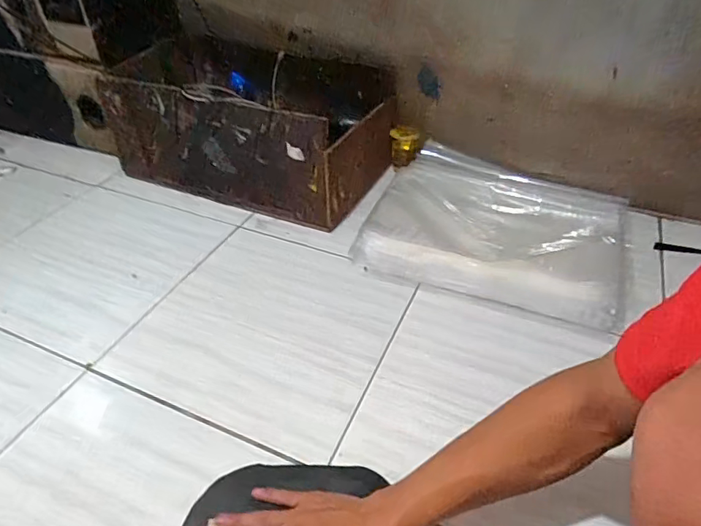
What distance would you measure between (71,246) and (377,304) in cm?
61.1

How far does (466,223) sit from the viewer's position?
0.922 meters

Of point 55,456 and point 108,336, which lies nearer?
point 55,456

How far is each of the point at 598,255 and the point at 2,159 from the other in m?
1.339

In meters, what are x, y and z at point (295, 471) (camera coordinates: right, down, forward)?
(-0.068, 0.260, 0.604)

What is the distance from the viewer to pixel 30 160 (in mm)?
1184

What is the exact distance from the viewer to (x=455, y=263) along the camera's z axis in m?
0.851

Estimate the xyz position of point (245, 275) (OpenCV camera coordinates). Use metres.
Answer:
(-0.192, 0.023, 0.888)

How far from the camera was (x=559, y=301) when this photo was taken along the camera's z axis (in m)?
0.792

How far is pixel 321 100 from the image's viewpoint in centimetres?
111.5

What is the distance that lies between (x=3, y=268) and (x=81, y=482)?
506 millimetres

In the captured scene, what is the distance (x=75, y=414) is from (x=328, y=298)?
408 mm

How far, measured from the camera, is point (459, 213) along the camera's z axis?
37.51 inches

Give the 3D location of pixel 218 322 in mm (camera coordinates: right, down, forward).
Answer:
(-217, 97, 798)

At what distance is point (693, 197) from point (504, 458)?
2.774ft

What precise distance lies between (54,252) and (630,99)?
1.117m

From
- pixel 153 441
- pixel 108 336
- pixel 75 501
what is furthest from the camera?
pixel 108 336

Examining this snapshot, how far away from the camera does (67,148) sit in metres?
1.225

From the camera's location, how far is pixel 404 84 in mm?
1005

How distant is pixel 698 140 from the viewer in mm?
915

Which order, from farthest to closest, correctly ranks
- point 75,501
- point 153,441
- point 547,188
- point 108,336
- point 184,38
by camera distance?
point 184,38, point 547,188, point 108,336, point 153,441, point 75,501

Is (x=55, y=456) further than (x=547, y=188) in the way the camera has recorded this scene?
No
